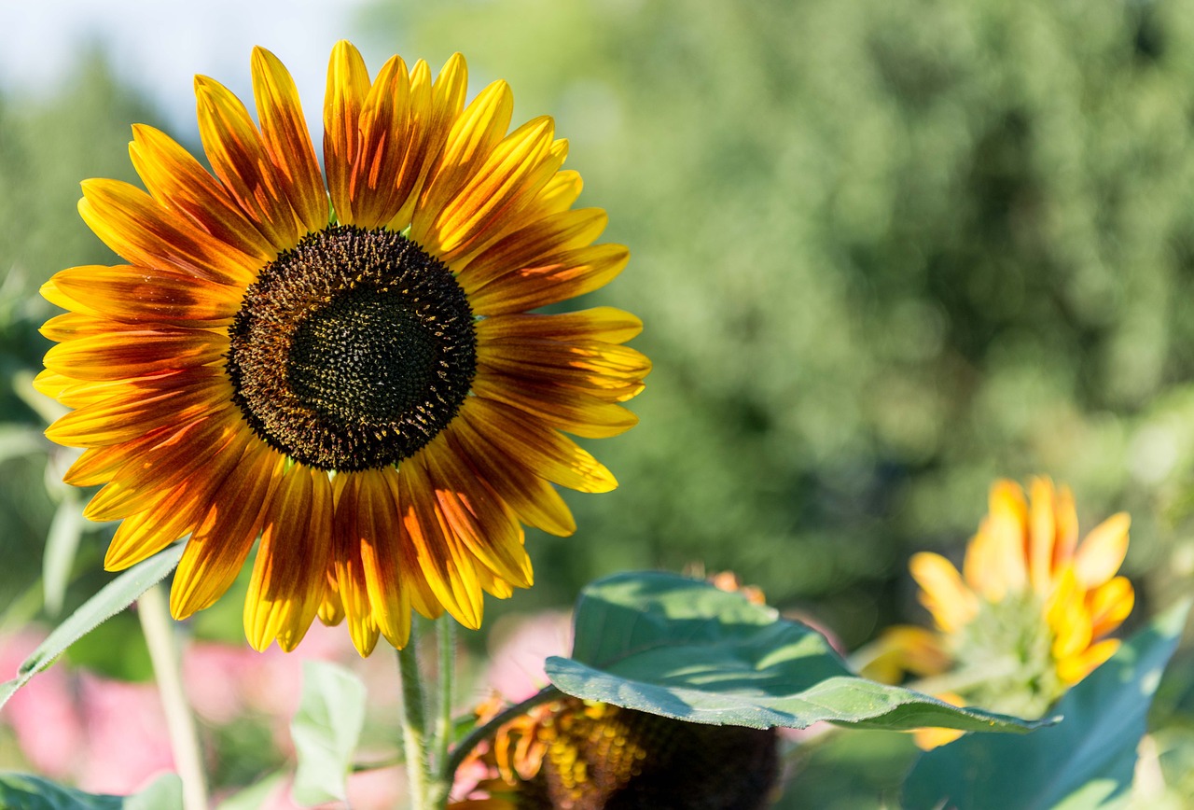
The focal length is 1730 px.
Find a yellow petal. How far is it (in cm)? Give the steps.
Location: (288, 140)
Opposite edges: (259, 47), (316, 229)
Size in pixels = √((316 − 259)² + (229 − 47)²) = 191 px
Actual size ≈ 4.3 cm
Depth = focal length × actual size / size in pixels = 1730 × 4.3 / 191 = 38.9 cm
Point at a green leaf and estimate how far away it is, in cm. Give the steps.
Location: (728, 662)
Opposite edges: (578, 630), (1036, 727)
Size in pixels = √((1036 − 578)² + (727 − 630)²) = 468 px
Actual size ≈ 10.8 cm
Depth = focal length × actual size / size in pixels = 1730 × 10.8 / 468 = 39.9 cm
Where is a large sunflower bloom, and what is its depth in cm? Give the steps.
Location: (343, 353)
Opposite edges: (109, 567), (562, 142)
Size in pixels = √((562 − 109)² + (567 − 142)²) = 621 px
Actual size ≈ 14.6 cm
Depth = focal length × actual size / size in pixels = 1730 × 14.6 / 621 = 40.7 cm
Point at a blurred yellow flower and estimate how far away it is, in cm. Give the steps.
Location: (1015, 605)
Opposite edges: (886, 681), (1127, 516)
Size in pixels = √((1127 − 886)² + (681 − 516)²) = 292 px
Actual size ≈ 9.7 cm
Depth = focal length × actual size / size in pixels = 1730 × 9.7 / 292 = 57.5 cm
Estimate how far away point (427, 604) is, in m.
0.393
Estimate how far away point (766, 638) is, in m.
0.411
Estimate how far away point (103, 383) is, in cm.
38.0
